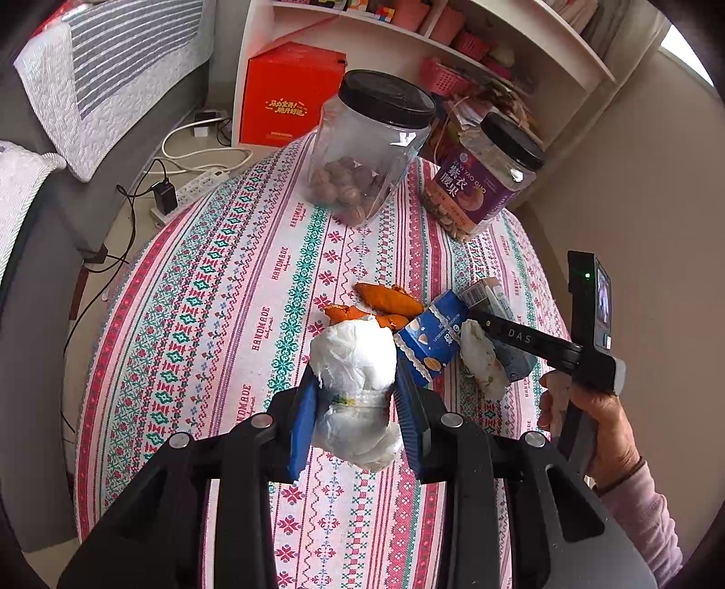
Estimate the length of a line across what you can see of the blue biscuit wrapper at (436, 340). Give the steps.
Physical size ≈ 5.4 cm
Edges: (416, 317), (453, 358)
Apparent size = sqrt((453 - 416)^2 + (358 - 317)^2) = 55 px
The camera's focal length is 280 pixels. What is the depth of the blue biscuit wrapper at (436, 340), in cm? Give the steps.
Depth = focal length * physical size / apparent size = 280 * 5.4 / 55 = 27.5 cm
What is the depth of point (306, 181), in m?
0.33
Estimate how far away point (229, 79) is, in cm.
71.4
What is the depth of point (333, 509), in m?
0.18
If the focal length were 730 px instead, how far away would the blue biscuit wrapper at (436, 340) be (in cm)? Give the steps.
Depth = focal length * physical size / apparent size = 730 * 5.4 / 55 = 71.7 cm
